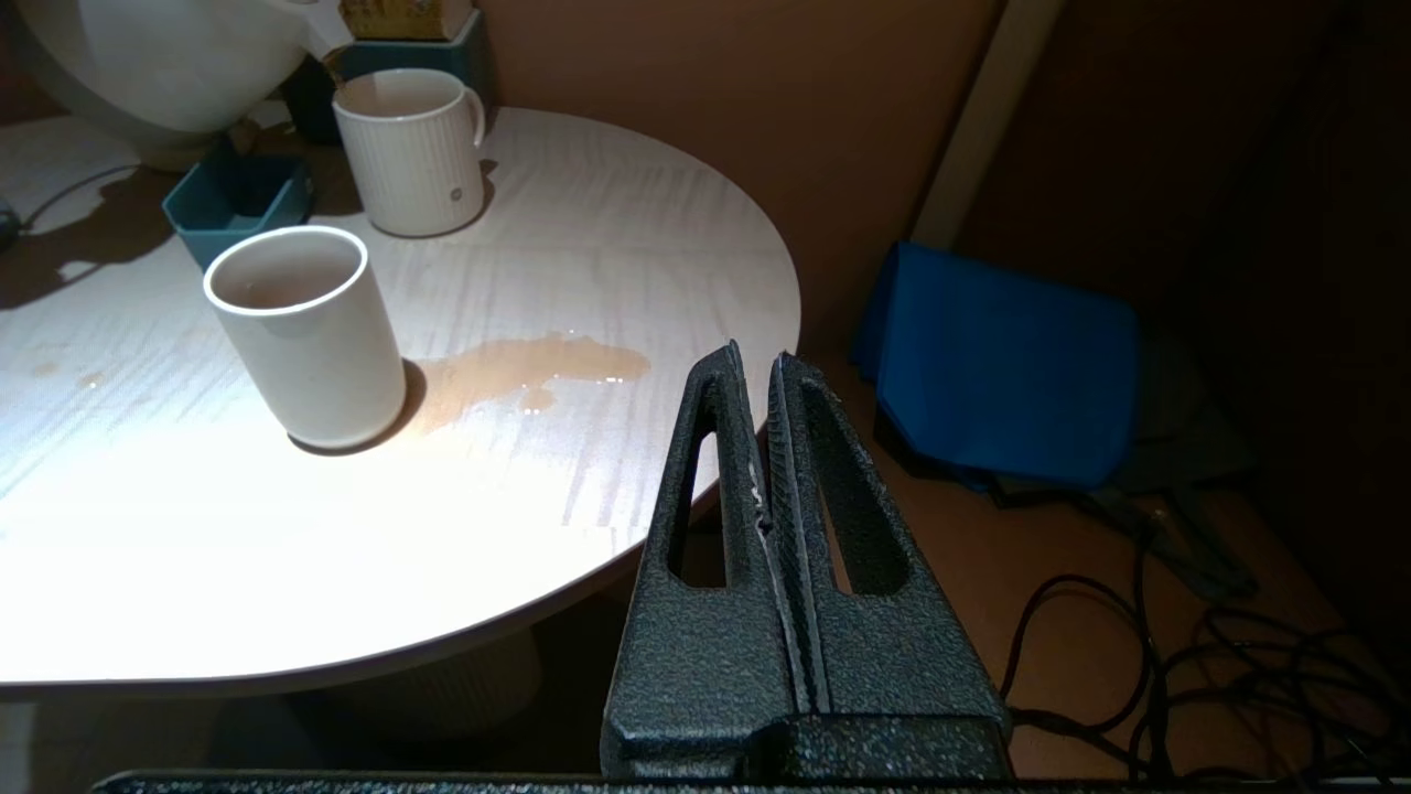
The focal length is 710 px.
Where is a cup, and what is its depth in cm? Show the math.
Pixel: (291, 285)
Opposite edges: (272, 230), (342, 447)
Apparent size = √((342 - 272)² + (447 - 230)²) = 228 px
True size ≈ 11.7 cm
Distance from the camera = focal length · true size / apparent size = 710 · 11.7 / 228 = 36.4 cm
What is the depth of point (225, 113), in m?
0.493
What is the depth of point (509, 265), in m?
0.520
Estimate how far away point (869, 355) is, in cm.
80.8
